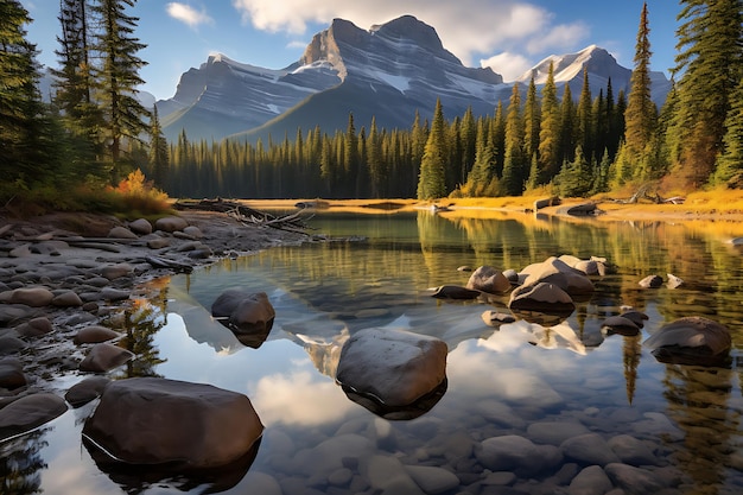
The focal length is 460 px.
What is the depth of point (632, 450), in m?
3.250
